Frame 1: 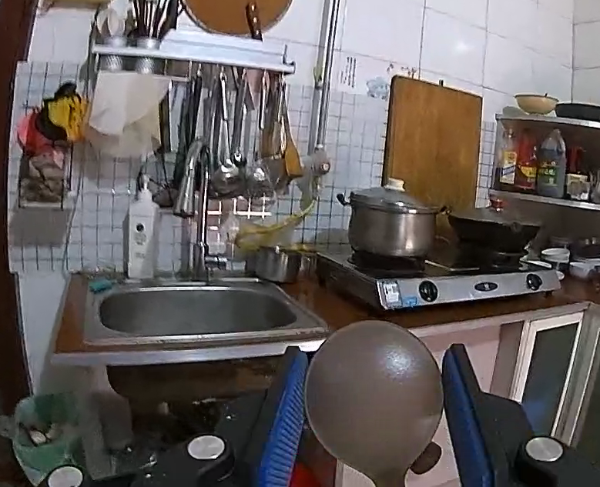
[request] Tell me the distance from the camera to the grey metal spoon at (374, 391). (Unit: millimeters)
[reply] 111 mm
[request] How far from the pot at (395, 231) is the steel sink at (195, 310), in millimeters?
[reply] 544 mm
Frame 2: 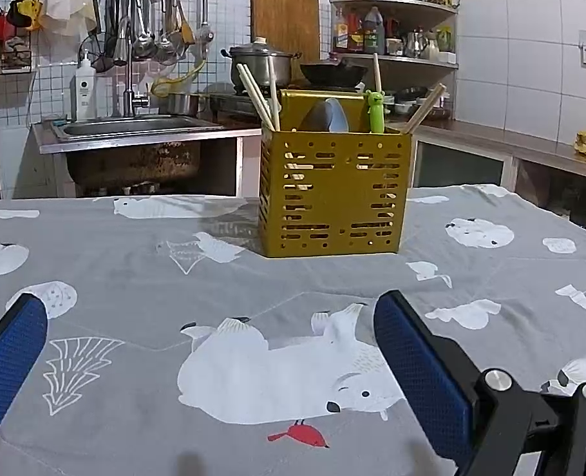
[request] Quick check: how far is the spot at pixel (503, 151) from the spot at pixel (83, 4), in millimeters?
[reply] 1689 mm
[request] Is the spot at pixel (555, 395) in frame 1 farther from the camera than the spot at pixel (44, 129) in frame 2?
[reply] yes
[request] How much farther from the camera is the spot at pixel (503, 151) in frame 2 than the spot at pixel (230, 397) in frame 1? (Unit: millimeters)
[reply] 394 mm
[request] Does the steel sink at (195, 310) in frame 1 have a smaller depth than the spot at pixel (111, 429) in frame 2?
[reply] no
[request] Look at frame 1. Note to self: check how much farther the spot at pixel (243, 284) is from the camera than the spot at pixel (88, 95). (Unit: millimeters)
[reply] 189 mm
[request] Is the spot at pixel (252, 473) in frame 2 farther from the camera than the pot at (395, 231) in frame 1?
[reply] no
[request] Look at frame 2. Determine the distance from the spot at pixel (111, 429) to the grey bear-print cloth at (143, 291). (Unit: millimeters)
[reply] 151 mm
